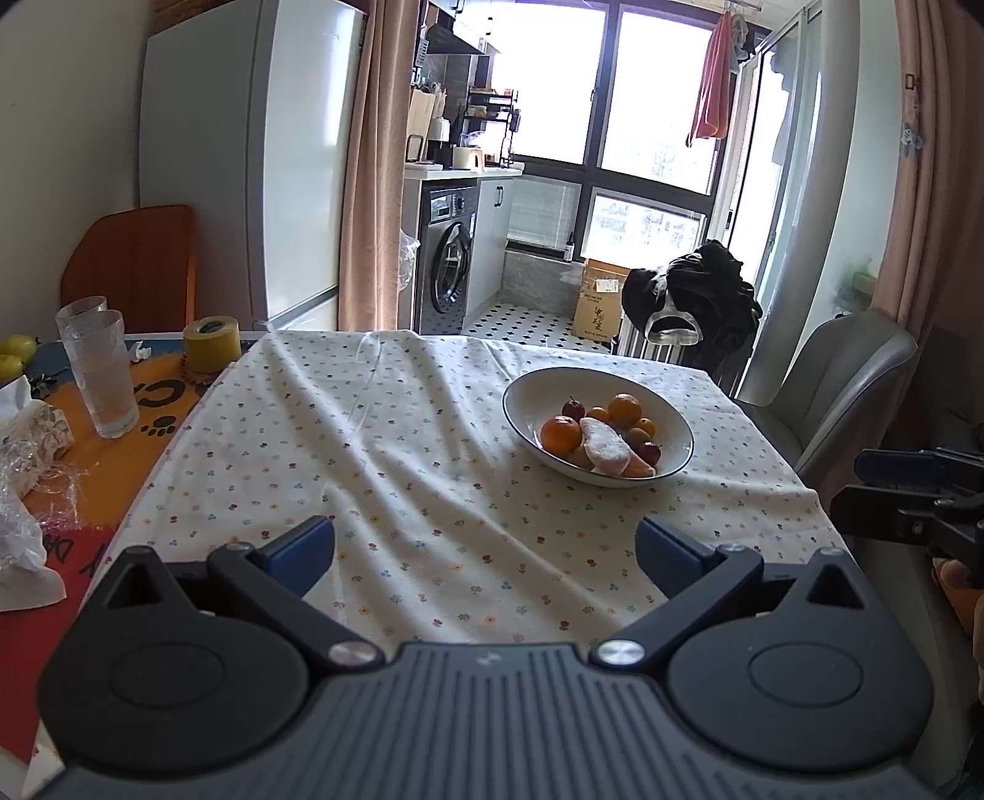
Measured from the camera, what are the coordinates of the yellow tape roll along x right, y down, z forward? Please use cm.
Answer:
(-34.6, -7.9, 50.4)
